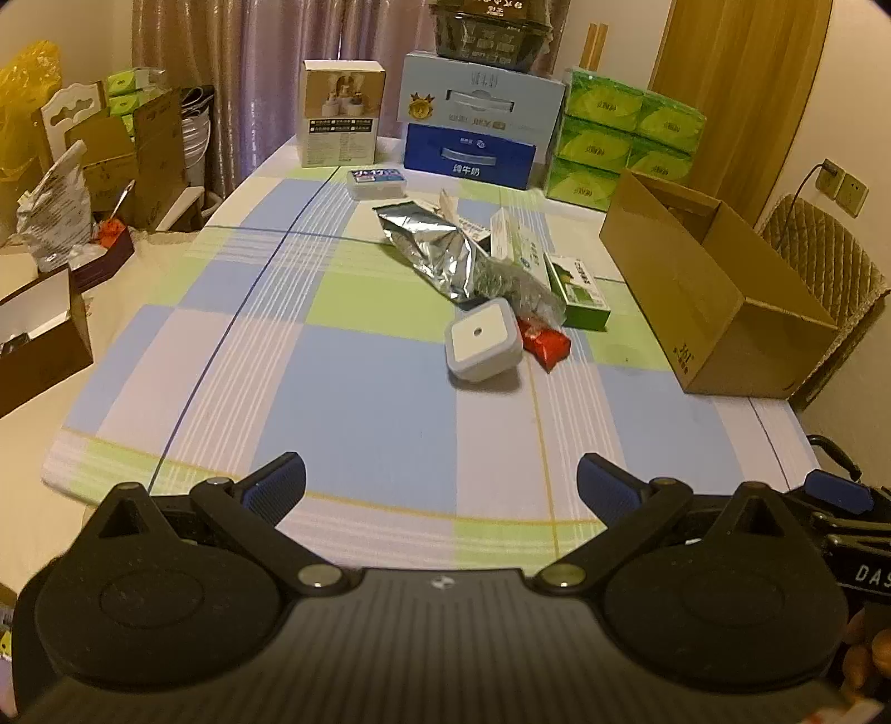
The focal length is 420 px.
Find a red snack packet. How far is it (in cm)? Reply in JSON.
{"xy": [546, 343], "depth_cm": 39.6}
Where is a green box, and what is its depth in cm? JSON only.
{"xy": [592, 144], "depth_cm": 63.3}
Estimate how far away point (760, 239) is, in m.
0.48
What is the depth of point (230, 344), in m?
0.35
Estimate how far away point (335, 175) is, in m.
0.65
